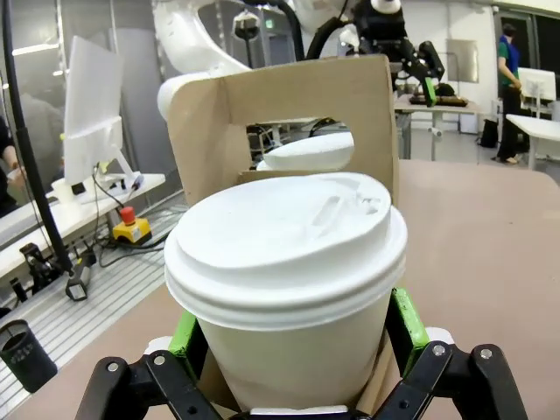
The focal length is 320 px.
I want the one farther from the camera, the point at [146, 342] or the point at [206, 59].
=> the point at [206, 59]
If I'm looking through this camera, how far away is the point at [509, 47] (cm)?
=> about 272.1 cm
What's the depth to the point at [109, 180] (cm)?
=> about 101.2 cm
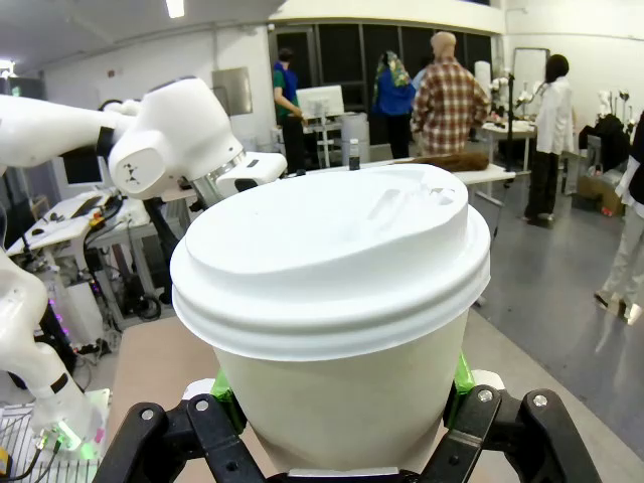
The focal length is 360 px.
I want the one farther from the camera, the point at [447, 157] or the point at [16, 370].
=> the point at [447, 157]
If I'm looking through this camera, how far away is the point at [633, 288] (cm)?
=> about 170.8 cm
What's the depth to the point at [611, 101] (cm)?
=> about 350.0 cm
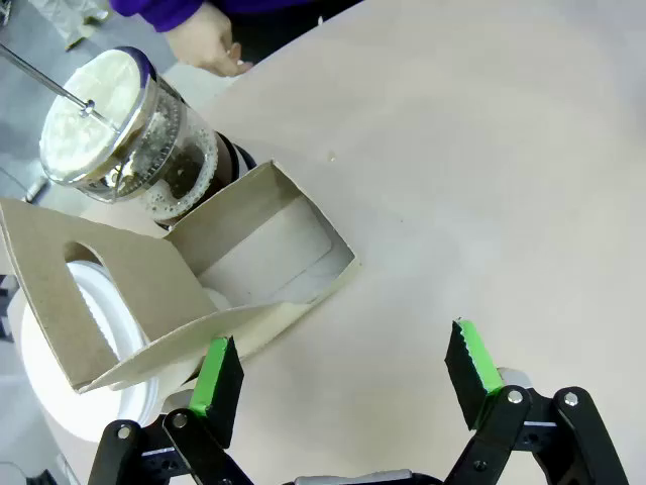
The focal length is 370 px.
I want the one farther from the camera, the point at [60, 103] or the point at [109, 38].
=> the point at [109, 38]
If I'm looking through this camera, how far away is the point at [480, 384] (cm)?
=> about 9.5 cm
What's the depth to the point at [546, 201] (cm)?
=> about 27.6 cm
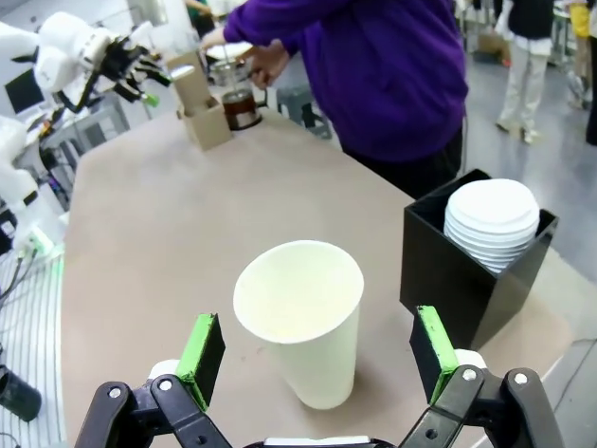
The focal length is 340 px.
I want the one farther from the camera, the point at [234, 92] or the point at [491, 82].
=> the point at [491, 82]
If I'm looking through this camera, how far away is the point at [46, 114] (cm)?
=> about 233.6 cm
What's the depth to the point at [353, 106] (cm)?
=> about 63.9 cm
